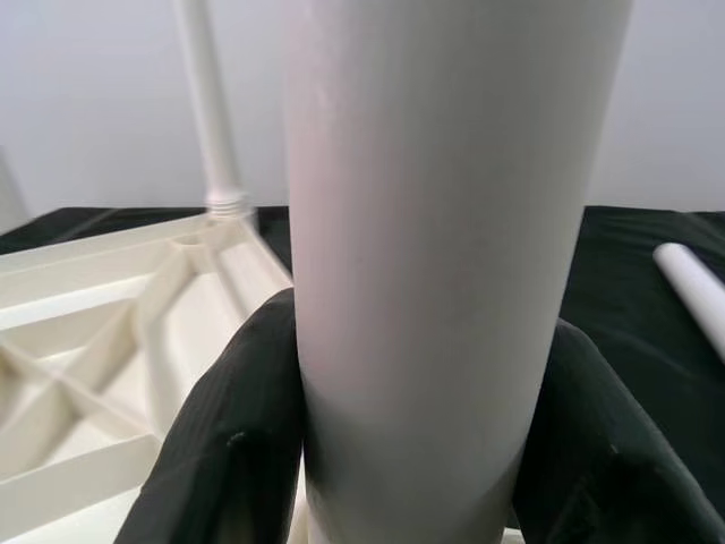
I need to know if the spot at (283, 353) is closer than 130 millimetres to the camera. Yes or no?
Yes

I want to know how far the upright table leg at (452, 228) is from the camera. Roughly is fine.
51 millimetres, roughly.

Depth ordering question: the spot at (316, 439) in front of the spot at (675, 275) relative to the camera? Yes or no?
Yes

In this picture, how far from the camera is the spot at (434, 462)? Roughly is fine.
About 60 millimetres.

